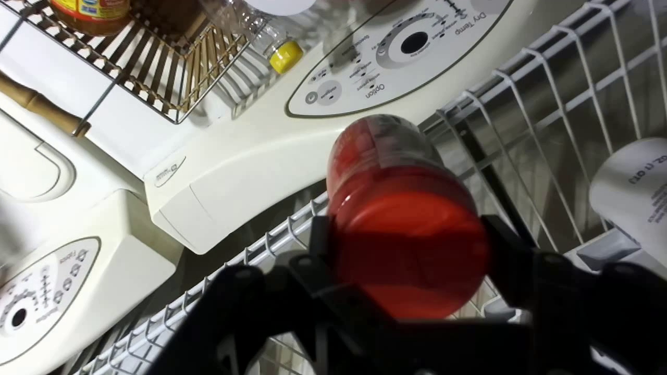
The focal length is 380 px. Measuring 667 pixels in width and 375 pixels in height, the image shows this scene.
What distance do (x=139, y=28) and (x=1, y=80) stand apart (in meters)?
0.159

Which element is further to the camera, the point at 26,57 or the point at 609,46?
the point at 26,57

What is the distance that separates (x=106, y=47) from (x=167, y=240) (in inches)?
11.66

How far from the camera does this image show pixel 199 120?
56.3 cm

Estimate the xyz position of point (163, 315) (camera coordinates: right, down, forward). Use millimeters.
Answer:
(-160, 117, 355)

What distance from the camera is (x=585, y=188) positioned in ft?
1.148

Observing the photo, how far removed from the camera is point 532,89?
0.284 m

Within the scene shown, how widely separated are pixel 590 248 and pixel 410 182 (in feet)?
1.105

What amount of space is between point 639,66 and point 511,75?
10.3 cm

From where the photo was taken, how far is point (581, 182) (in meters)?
0.345

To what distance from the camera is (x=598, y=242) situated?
38.6 centimetres

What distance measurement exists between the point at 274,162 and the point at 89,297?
0.330m

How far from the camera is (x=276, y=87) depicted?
0.534 m

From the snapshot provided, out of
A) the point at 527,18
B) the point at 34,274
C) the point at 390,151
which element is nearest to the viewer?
the point at 390,151

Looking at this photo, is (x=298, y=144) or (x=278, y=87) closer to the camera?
(x=298, y=144)

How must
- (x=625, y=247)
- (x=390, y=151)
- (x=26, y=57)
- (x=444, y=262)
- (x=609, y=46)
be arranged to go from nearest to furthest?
(x=444, y=262), (x=390, y=151), (x=609, y=46), (x=625, y=247), (x=26, y=57)

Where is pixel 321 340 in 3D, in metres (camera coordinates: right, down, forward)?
(-0.004, 0.040, 0.102)

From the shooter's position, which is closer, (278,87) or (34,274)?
(278,87)

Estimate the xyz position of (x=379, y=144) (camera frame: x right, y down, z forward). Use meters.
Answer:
(0.021, -0.022, 0.186)

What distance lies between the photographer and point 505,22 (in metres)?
0.427

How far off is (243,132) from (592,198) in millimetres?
415

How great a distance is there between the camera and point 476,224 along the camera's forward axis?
14.6 cm

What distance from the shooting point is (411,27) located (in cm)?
47.1
